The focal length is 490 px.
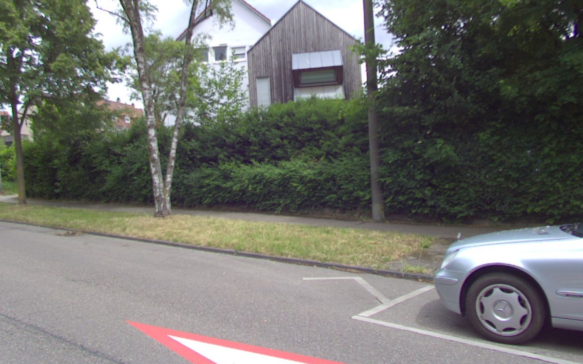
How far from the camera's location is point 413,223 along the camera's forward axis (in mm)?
11995

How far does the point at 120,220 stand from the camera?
44.8 feet

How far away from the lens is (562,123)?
1005cm

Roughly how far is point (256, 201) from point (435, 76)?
267 inches

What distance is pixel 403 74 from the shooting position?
1140cm

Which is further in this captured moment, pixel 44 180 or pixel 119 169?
pixel 44 180

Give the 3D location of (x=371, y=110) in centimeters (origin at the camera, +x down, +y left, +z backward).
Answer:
(-169, -191, -1192)

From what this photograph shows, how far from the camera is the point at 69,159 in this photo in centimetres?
2448

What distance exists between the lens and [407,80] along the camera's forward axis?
11.5m

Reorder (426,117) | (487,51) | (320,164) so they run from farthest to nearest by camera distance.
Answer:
(320,164) > (426,117) > (487,51)

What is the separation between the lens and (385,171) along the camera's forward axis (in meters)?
12.3

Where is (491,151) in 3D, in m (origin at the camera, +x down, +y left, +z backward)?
(-0.63, -4.22, -10.65)

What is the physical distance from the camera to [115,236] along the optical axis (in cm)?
1201

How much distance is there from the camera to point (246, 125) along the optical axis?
16.2 m

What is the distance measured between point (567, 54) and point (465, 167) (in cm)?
299

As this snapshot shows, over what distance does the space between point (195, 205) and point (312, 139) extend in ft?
17.7

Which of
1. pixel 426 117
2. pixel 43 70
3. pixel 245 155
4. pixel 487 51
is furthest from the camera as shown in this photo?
pixel 43 70

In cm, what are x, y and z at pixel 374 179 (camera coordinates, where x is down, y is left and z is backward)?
(-7, -209, -1263)

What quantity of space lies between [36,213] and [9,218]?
100 cm

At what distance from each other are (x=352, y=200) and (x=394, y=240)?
4.17 m

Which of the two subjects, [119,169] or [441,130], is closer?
[441,130]

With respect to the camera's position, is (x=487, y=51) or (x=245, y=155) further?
(x=245, y=155)

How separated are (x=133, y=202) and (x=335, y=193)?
10.4 meters
